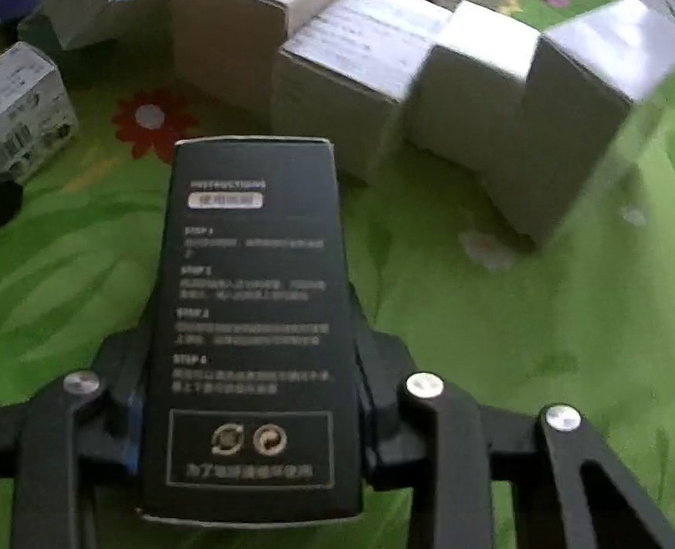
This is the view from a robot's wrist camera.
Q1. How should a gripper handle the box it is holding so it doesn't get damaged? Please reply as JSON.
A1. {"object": "printed box", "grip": "hold it by its two opposite sides", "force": "gentle, so the sides don't get crushed", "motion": "move slowly and set it down flat"}

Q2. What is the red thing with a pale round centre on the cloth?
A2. It is a flower printed on the cloth.

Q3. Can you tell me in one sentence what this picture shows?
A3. A black gripper holds a dark printed box above a green floral cloth, with several pale boxes scattered behind it.

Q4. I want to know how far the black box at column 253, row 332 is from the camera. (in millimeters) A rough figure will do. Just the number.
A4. 88

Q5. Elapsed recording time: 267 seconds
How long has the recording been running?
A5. The recording has been running for 267 seconds.

